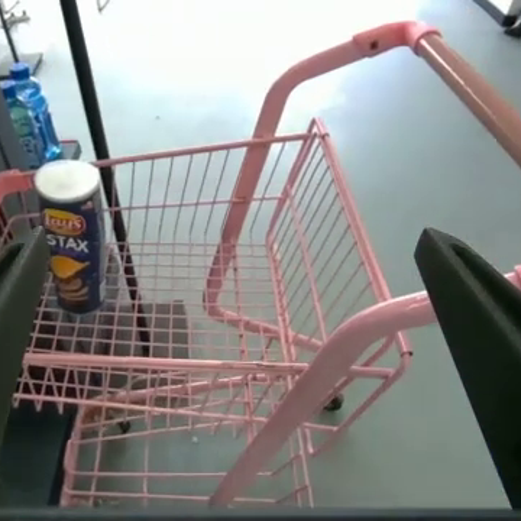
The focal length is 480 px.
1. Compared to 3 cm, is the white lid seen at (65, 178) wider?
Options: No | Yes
Yes
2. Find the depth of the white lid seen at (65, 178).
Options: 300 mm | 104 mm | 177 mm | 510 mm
510 mm
